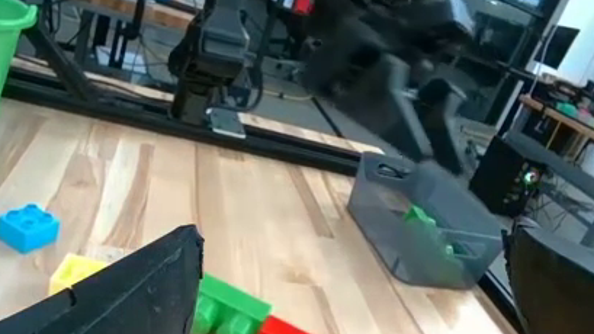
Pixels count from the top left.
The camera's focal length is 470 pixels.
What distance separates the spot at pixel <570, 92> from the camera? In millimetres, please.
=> Estimated at 3686 millimetres.
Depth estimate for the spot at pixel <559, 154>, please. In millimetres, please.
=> Estimated at 3623 millimetres.
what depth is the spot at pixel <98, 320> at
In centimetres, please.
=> Depth: 6.6 centimetres.
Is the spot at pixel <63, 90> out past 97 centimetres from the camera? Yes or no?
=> No
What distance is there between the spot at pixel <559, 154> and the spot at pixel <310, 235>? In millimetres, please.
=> I get 3697 millimetres.
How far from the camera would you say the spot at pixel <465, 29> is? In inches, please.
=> Looks like 14.5 inches.
